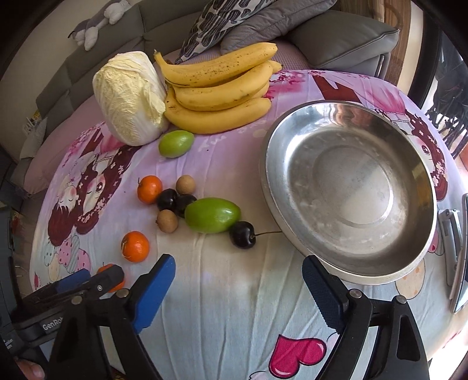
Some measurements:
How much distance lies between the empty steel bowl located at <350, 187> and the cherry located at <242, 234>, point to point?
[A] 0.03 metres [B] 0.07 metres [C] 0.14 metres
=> C
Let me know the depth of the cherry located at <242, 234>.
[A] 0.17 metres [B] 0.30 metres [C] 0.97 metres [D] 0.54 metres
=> A
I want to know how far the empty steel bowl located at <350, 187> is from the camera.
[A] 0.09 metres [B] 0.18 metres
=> B
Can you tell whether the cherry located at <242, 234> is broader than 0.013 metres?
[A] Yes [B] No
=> A
